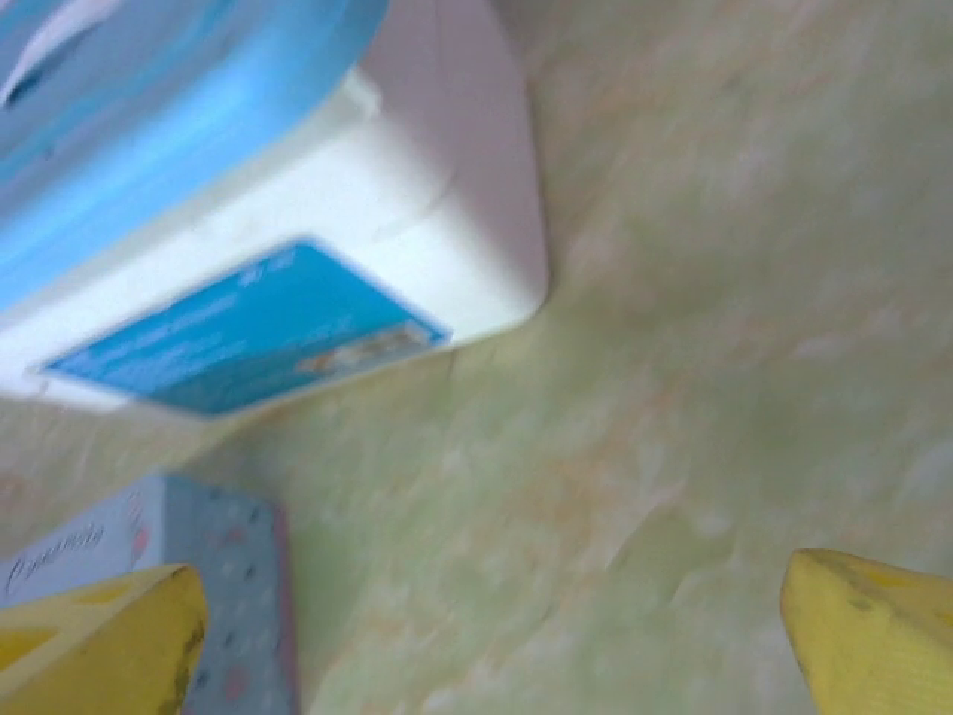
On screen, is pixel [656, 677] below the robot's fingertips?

yes

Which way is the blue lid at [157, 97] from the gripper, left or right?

left

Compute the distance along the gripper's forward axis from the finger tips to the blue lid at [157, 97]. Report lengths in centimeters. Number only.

9.1

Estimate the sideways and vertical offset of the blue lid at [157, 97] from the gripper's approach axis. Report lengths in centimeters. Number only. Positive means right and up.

(-8.4, 7.1)

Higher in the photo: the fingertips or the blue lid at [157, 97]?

the blue lid at [157, 97]

